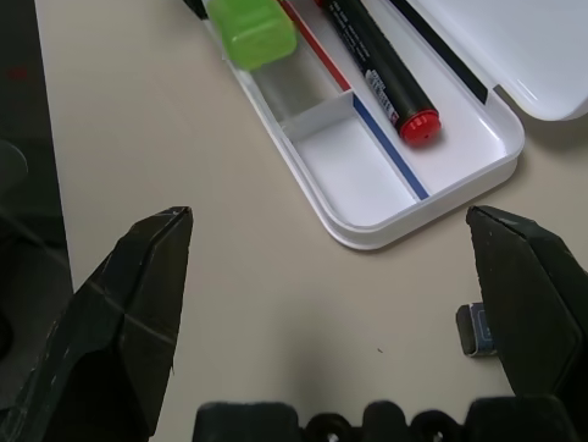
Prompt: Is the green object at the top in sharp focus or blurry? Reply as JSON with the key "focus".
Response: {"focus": "blurry"}

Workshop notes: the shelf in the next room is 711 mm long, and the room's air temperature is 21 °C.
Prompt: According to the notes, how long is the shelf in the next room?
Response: The shelf in the next room is 711 mm long.

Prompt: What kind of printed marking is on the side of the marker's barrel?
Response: A white barcode label

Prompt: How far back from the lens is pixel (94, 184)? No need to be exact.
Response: 218 millimetres.

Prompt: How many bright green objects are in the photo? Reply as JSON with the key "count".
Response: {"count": 1}

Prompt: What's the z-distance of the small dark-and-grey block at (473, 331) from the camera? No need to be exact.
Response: 157 millimetres.

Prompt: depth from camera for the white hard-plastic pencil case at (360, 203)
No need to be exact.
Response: 194 millimetres.

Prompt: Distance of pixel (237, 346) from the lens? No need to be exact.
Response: 180 millimetres.

